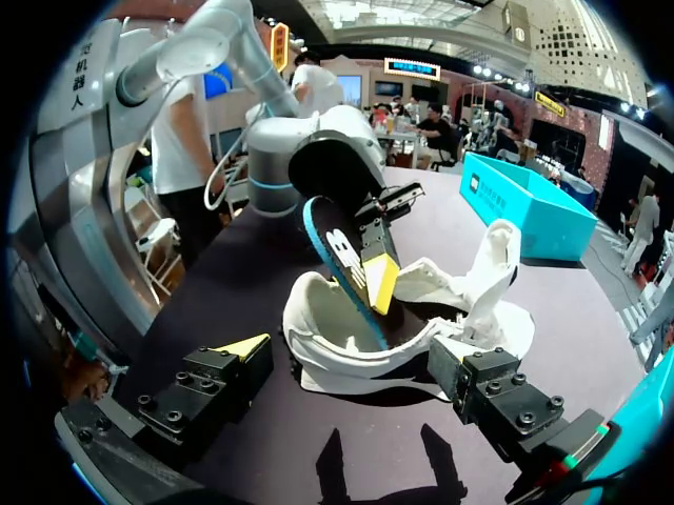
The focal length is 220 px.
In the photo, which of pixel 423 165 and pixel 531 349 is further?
pixel 423 165

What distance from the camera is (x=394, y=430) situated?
0.17 metres

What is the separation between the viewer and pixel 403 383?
188mm

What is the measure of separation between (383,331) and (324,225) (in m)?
0.08

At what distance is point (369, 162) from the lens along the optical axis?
0.698 feet

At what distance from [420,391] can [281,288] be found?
0.24 m

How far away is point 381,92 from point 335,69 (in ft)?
5.12

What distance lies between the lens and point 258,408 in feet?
0.58

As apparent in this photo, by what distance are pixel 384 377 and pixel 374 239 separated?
0.12 meters

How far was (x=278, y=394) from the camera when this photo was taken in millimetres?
195

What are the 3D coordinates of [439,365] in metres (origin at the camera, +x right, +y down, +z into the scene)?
(0.043, 0.052, 0.093)

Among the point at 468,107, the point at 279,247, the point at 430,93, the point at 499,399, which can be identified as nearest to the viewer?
the point at 499,399

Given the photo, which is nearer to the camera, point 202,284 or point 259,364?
point 259,364

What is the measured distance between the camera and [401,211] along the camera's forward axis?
0.679ft

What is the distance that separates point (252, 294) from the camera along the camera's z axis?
12.10 inches

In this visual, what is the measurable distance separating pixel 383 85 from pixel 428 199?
655.3 cm

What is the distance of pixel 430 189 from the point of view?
667mm

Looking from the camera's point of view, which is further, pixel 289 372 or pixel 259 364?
pixel 289 372

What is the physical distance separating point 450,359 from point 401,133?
2.78m

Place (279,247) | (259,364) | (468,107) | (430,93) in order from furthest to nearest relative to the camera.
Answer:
(430,93) > (468,107) > (279,247) > (259,364)

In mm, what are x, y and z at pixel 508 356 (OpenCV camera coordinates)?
(61, 38, 64)

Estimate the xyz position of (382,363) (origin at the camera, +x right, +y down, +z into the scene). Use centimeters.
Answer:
(2.3, 7.9, 15.3)

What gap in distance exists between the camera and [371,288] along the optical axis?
0.504 feet
